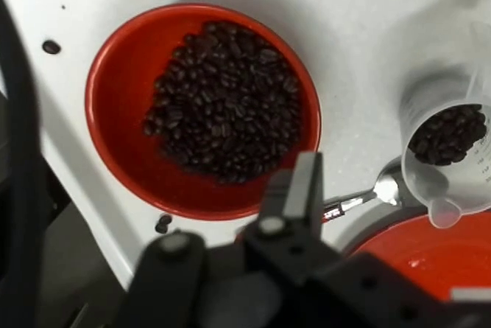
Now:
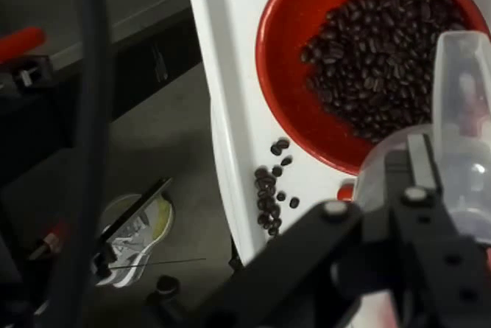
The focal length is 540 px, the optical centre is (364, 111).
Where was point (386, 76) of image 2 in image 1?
[230, 119]
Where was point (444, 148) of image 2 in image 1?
moved
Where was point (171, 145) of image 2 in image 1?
[99, 278]
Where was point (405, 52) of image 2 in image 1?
[236, 91]
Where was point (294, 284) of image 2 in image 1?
on the gripper
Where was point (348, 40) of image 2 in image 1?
[184, 99]
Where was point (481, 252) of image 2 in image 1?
on the gripper
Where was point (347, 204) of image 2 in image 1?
on the gripper
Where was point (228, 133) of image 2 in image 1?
[106, 228]
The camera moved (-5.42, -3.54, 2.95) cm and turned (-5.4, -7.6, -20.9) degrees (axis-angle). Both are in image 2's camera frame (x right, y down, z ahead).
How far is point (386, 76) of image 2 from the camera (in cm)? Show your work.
In image 1: (230, 119)
Lens distortion: small
Corrected for the turn = (230, 119) rotated by (5.4, 7.6, 20.9) degrees = (317, 35)
Disparity in x = 317 - 386 = -69 px
Pixels from centre = 317 - 364 = -47 px
Depth = (focal length * move right - pixels from centre * move ahead) / disparity = (540 * (-5.42) - (-47) * 2.95) / (-69) = (-2926.8 - (-138.65)) / (-69) = -2788.15 / (-69) = 40.4 cm
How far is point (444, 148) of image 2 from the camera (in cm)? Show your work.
In image 1: it moved, so can't triangulate
Depth by eye ≈ 15.9 cm
